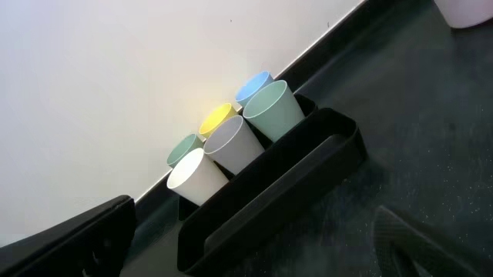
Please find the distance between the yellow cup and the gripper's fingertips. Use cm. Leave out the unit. 39.6
